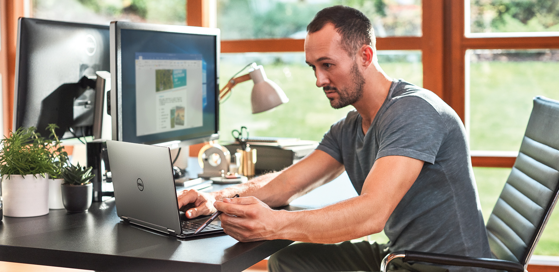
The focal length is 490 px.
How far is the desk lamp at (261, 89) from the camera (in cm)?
198.0
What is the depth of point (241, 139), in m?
2.131
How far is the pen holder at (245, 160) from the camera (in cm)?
200.4
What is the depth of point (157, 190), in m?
1.170
